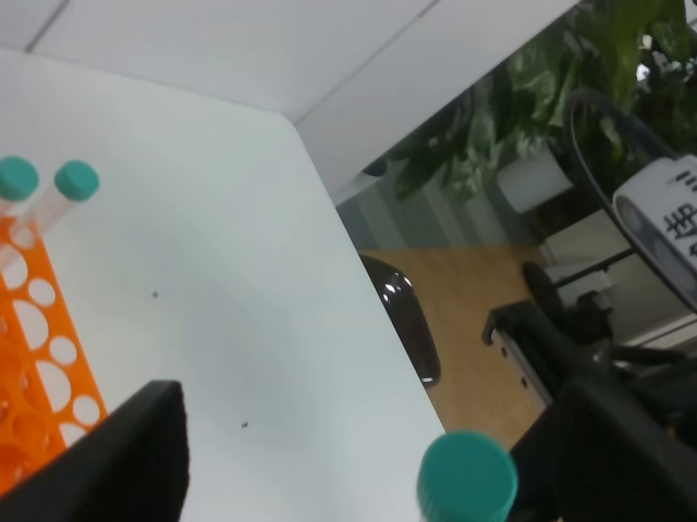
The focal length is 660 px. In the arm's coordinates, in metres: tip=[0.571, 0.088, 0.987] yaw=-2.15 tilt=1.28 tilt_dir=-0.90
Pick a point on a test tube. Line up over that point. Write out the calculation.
Test tube: at (76, 182)
Spot straight below the gripper: below the image
Error right in the image ≈ -0.015 m
Error up in the image ≈ 0.224 m
Image right, in the arm's axes = (cos(yaw), sin(yaw)) = (cos(-2.15), sin(-2.15)) = (-0.547, -0.837)
Image up, in the arm's axes = (-sin(yaw), cos(yaw)) = (0.837, -0.547)
Move = error right × image right + error up × image up = -0.015 × (-0.547, -0.837) + 0.224 × (0.837, -0.547) = (0.196, -0.110) m
Goal = tip + move = (0.571, 0.088) + (0.196, -0.110) = (0.767, -0.022) m
Distance to move = √(0.196² + (-0.110)²) = 0.225 m
Lined up before moving (within 0.02 m)? 0.225 ≥ 0.02, so no
